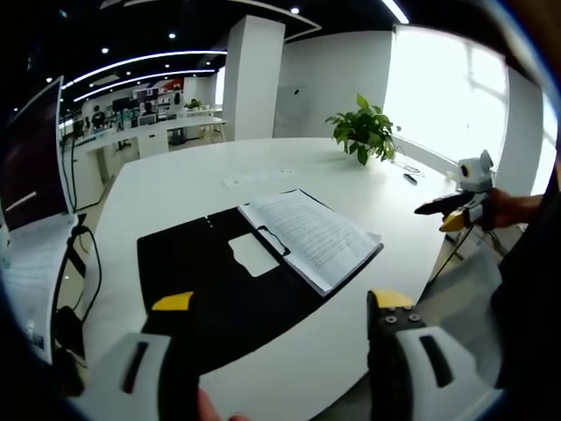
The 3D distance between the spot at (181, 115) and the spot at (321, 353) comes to 3530 mm.
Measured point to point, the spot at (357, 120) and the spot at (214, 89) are 6981 mm apart.
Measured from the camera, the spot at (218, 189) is 550 mm away.
